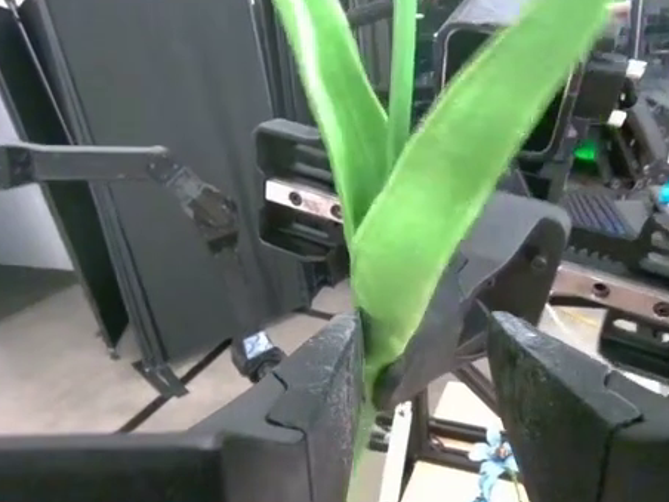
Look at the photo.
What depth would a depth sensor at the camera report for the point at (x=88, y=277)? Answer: 2.49 metres
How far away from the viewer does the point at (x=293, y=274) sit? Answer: 2.70 metres
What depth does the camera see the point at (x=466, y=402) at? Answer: 0.78 metres
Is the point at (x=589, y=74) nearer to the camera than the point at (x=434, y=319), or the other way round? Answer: the point at (x=434, y=319)
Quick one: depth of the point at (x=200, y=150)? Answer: 2.25 metres
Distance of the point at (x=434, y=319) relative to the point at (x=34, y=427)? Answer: 2.62 metres
